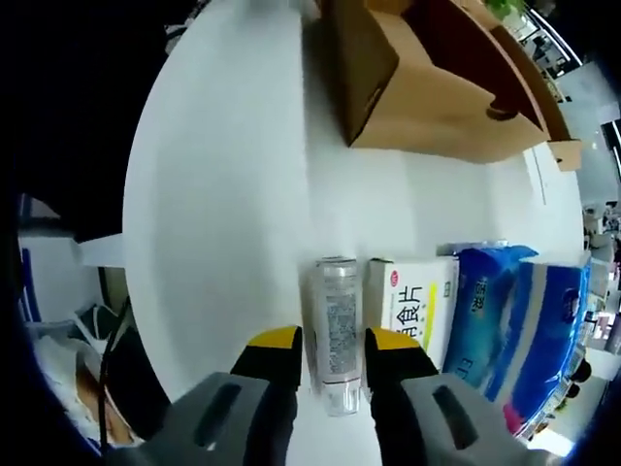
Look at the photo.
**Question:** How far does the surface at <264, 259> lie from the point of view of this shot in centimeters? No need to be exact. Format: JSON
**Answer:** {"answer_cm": 14}

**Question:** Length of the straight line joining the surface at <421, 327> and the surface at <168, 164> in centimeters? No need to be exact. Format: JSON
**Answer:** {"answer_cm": 24}

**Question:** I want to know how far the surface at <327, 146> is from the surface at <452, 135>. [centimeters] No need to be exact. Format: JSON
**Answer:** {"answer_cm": 10}

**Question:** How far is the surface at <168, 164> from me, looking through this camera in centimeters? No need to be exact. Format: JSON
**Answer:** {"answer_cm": 13}

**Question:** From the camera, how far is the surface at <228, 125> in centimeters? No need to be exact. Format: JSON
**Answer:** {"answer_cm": 13}

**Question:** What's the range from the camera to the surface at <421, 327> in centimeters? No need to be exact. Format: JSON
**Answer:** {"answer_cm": 12}

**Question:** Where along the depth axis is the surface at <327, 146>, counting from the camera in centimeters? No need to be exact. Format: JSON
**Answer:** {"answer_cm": 14}

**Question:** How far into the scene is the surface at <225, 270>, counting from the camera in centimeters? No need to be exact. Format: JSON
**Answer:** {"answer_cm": 13}

